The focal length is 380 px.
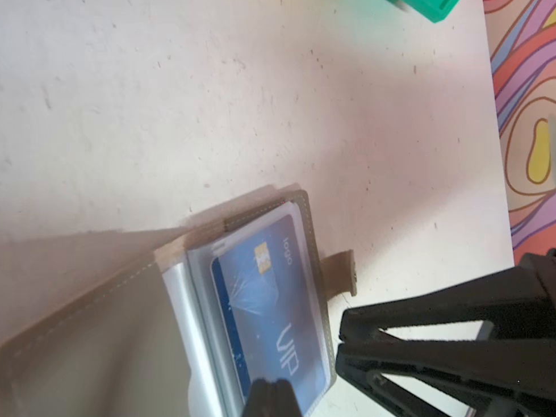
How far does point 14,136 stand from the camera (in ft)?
0.34

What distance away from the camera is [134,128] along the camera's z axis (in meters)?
0.13

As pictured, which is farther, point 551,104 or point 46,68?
point 551,104

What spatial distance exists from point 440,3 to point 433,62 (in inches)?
3.50

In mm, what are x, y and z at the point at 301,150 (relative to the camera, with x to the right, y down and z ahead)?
(13, -30, 205)

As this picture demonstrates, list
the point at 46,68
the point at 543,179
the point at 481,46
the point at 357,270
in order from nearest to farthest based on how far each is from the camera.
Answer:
the point at 46,68 < the point at 357,270 < the point at 481,46 < the point at 543,179

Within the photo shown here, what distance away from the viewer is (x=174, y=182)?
0.14 metres

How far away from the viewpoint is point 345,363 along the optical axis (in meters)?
0.16

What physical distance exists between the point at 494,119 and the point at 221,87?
548 millimetres

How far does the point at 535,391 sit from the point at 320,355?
0.319ft

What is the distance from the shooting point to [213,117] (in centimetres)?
15.8

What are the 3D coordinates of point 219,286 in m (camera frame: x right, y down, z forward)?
(-0.022, 0.026, 0.142)

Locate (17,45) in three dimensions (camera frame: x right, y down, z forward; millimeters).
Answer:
(-74, -43, 104)

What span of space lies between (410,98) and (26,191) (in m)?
0.30

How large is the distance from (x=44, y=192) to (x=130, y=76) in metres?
0.05

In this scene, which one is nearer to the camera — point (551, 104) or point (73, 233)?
point (73, 233)

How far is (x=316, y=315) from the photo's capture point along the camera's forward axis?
19.7cm

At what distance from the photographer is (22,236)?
0.10 m

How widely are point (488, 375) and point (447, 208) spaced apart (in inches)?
11.16

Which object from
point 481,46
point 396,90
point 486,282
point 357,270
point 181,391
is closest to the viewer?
point 181,391

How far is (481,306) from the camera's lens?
0.513ft

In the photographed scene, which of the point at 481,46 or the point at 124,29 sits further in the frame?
the point at 481,46

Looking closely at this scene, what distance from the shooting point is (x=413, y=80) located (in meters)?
0.34
